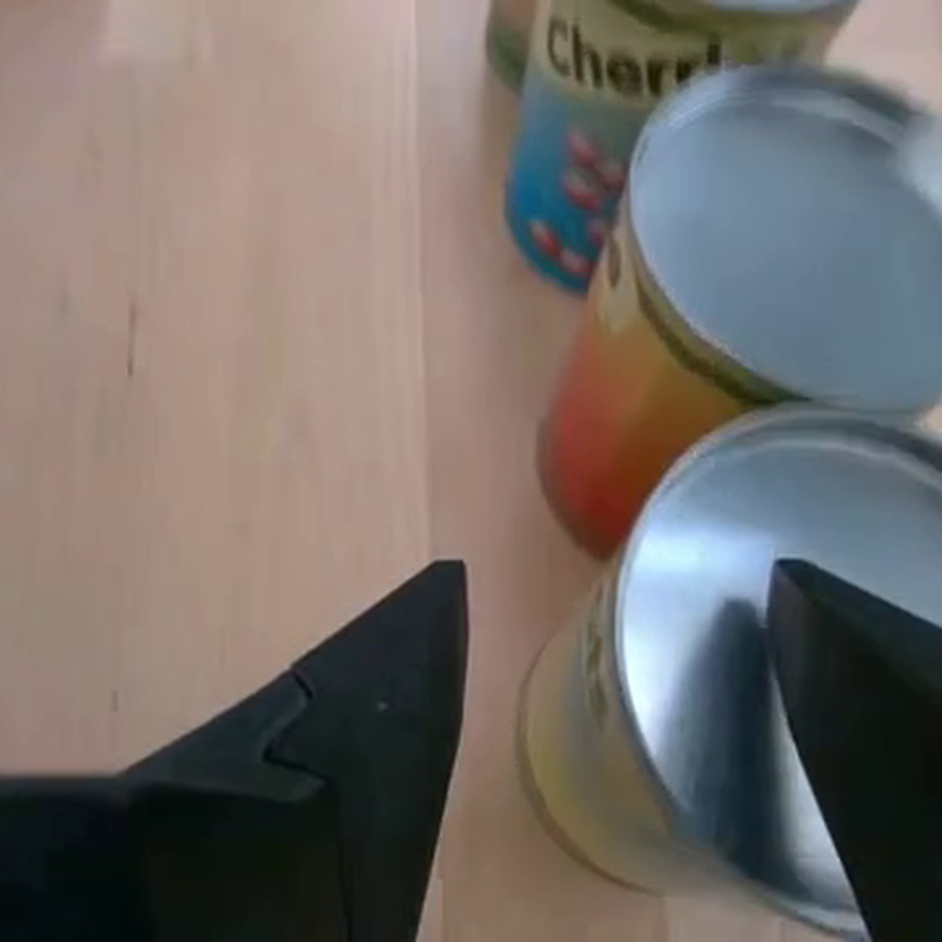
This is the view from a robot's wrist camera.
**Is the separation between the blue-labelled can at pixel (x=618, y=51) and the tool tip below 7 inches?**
yes

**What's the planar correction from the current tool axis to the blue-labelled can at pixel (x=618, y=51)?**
right by 0.2 inches and up by 2.9 inches

